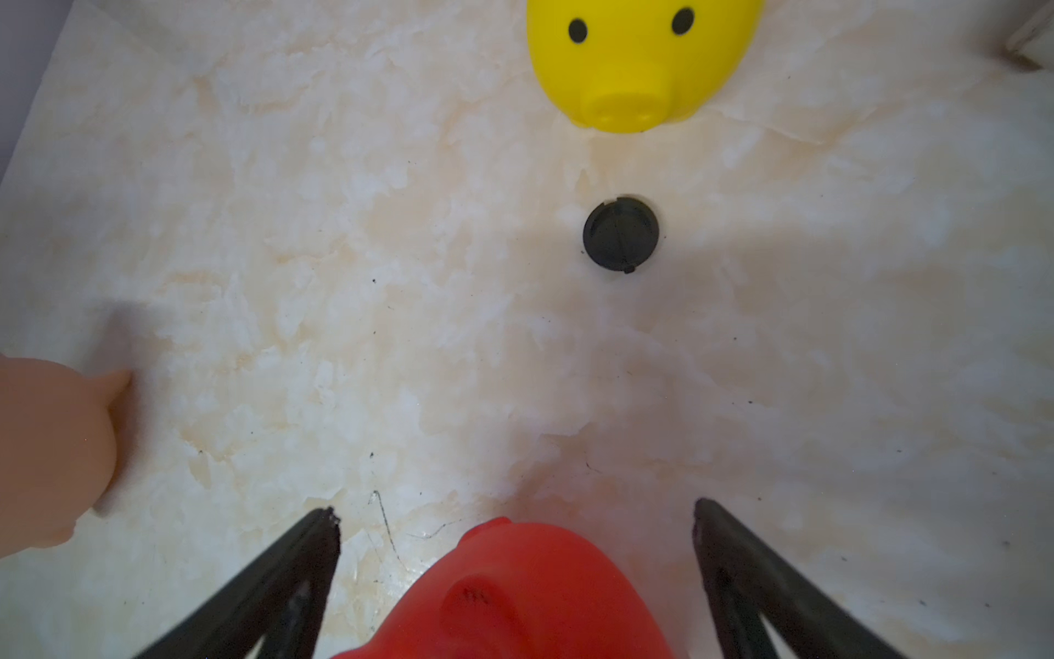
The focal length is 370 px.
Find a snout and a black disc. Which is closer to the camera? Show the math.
Snout: pixel (627, 99), depth: about 15.0 cm
Black disc: pixel (620, 234), depth: about 19.1 cm
Depths: 15.0 < 19.1
Answer: snout
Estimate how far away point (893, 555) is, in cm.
14.1
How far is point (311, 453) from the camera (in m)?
0.228
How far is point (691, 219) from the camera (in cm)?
18.8
